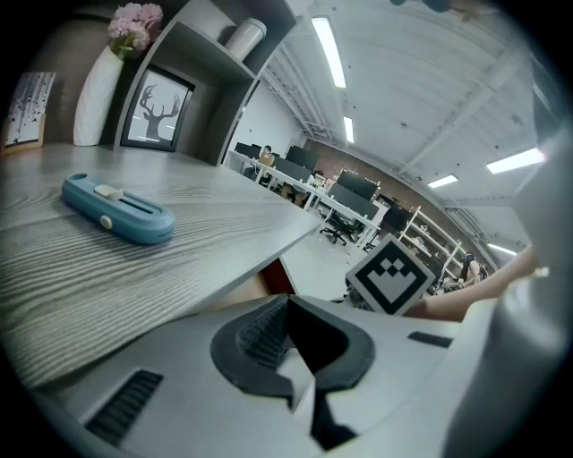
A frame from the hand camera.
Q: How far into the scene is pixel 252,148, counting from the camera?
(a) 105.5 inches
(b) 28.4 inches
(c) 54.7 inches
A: (a)
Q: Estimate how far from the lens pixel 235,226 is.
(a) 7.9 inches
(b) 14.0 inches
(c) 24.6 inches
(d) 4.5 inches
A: (d)
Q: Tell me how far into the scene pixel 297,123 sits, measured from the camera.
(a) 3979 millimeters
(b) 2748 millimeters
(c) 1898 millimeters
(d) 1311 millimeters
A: (a)
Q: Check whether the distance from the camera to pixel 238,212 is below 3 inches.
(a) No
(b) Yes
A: (a)
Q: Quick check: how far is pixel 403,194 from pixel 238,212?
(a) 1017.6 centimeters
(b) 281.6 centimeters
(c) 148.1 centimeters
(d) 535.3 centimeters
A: (d)
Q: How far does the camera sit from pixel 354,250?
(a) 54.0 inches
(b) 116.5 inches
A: (b)
